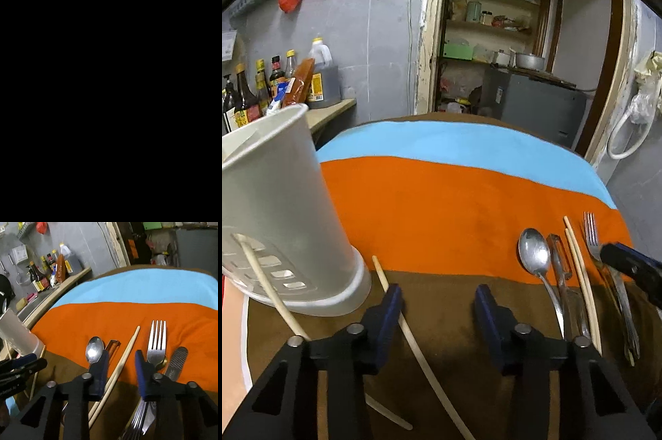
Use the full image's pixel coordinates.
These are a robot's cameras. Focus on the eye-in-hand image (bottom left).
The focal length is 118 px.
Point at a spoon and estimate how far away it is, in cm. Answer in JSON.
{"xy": [94, 350], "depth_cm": 17.3}
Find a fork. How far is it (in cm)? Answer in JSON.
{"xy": [156, 341], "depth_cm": 15.7}
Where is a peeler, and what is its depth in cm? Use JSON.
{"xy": [112, 346], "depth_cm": 17.8}
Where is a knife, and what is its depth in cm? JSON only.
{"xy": [177, 362], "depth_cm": 13.0}
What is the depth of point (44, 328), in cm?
29.7
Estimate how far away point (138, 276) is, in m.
0.31
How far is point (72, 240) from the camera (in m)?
0.59
